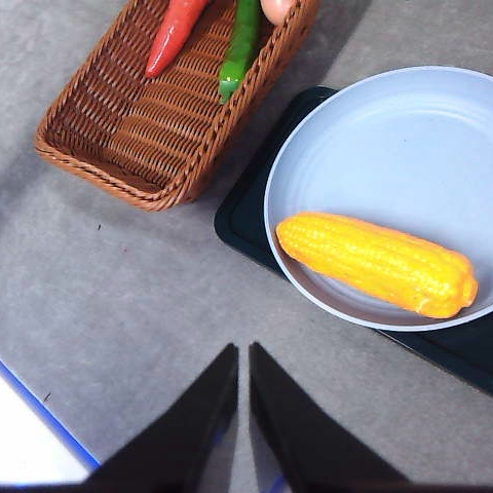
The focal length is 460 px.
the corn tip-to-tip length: 5.3 in.
